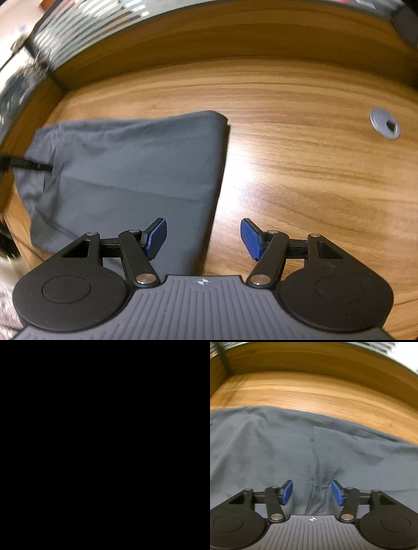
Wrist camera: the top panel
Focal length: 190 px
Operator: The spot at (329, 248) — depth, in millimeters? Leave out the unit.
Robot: 74
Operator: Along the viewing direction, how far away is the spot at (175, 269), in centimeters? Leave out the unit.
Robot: 18.8
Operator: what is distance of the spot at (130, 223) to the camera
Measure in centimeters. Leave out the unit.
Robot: 22.9
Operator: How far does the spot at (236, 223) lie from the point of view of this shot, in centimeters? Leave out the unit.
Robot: 19.5
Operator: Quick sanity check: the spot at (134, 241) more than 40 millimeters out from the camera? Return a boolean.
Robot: True
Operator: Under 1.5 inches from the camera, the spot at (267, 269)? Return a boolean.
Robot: False
